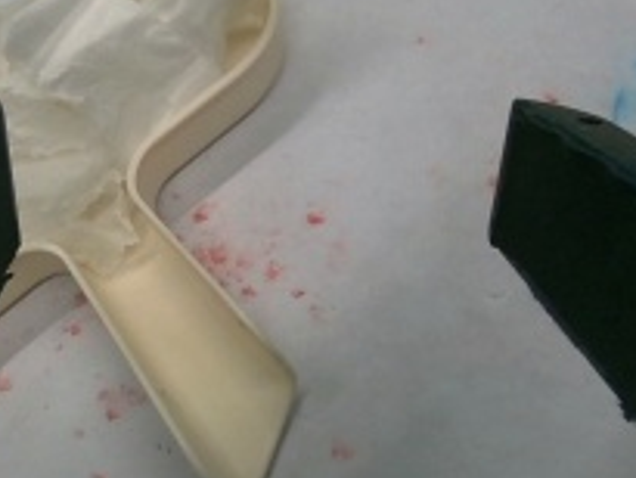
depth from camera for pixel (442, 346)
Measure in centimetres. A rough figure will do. 16 centimetres
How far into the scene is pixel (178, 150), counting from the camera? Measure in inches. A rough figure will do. 7 inches
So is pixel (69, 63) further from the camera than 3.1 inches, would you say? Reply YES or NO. YES
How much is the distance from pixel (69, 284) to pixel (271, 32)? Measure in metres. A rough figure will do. 0.09 metres
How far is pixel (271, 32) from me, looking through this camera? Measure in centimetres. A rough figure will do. 19 centimetres
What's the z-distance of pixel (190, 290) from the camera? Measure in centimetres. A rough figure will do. 18 centimetres
